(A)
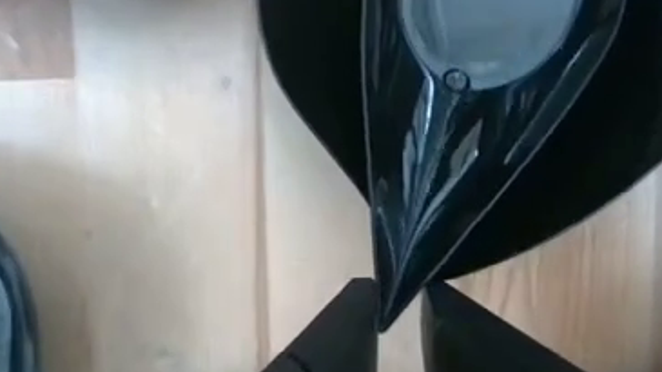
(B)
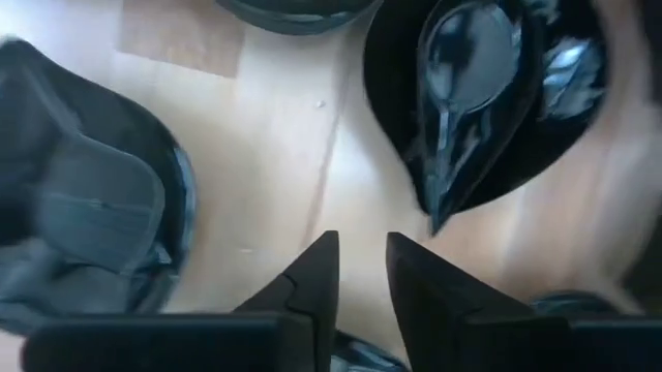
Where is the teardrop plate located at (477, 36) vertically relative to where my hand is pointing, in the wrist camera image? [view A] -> 46 mm up.
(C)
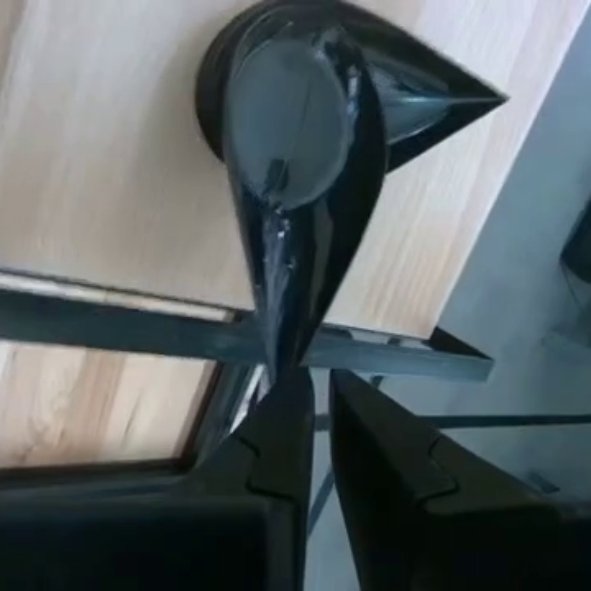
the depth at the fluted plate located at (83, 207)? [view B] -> 125 mm.
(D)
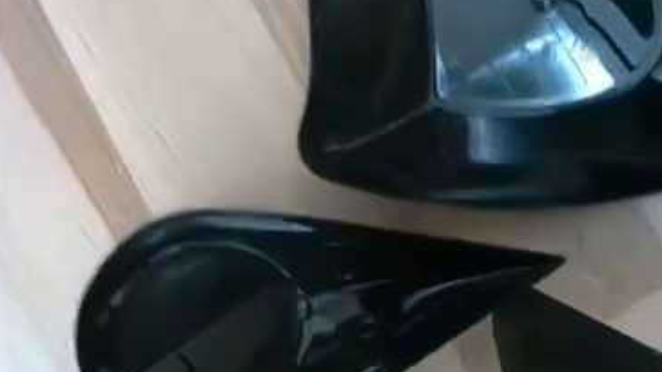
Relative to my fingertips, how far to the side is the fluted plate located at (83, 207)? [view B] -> 103 mm to the left.
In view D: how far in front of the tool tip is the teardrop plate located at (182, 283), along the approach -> 9 mm.
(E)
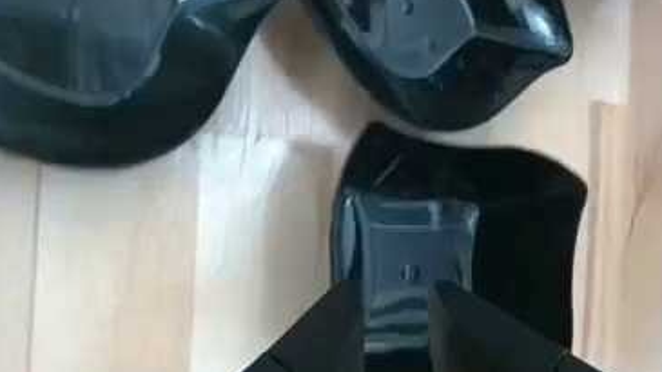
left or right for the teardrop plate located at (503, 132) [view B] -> Right.
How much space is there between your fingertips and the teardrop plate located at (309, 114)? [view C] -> 65 mm.
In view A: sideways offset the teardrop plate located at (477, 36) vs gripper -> 13 mm to the right.
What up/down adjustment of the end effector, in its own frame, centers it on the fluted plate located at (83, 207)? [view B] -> 4 mm up.
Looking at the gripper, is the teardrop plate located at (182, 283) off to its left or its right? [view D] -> Left.
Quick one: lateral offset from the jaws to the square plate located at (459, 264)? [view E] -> 27 mm to the right.
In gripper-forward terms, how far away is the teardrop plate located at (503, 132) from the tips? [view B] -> 25 mm.
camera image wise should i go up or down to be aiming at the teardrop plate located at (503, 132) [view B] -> Up.
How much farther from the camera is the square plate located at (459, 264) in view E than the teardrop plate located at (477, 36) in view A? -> 89 mm.
